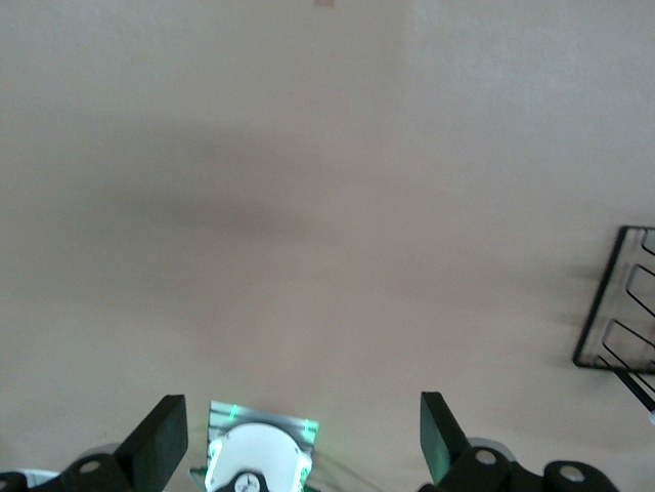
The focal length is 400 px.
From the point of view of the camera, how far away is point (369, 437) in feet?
2.272

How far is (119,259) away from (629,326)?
76.7cm

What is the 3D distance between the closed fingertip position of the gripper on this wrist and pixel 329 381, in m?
0.515

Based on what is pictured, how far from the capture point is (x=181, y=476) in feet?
2.527

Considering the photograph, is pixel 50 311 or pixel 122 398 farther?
pixel 122 398

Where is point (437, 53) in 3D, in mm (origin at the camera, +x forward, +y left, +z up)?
(465, -126, 232)

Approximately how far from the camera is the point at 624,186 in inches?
19.84

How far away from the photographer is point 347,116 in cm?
50.0

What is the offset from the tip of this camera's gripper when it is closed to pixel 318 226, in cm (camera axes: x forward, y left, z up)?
(39.3, 0.6, 9.6)

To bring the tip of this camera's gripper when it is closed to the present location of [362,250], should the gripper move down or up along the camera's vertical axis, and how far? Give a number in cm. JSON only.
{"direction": "up", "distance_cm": 6.2}

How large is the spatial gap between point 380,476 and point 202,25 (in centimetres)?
77.2

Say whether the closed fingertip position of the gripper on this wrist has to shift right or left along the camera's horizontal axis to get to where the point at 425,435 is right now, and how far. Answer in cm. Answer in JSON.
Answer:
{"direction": "right", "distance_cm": 4.4}

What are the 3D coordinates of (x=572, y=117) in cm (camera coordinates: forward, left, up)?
(47.9, -29.5, 16.2)

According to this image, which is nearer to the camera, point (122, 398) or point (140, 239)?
point (140, 239)

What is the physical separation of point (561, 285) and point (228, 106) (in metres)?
0.519

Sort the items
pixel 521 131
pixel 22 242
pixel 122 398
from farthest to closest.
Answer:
1. pixel 122 398
2. pixel 22 242
3. pixel 521 131

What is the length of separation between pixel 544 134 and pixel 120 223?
0.592 meters

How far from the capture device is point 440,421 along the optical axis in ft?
0.408

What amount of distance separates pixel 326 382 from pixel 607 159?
51.3cm

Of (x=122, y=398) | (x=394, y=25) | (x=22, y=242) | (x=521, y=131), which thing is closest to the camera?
(x=394, y=25)

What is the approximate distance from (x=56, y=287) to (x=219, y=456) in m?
0.391

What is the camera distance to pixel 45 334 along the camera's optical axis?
667mm

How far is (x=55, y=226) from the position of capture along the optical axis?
23.23 inches

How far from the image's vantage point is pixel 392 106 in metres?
0.491

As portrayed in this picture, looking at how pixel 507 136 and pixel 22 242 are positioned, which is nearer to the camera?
pixel 507 136

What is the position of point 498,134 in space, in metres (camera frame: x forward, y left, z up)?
(0.494, -0.211, 0.145)

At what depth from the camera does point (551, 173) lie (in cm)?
50.6
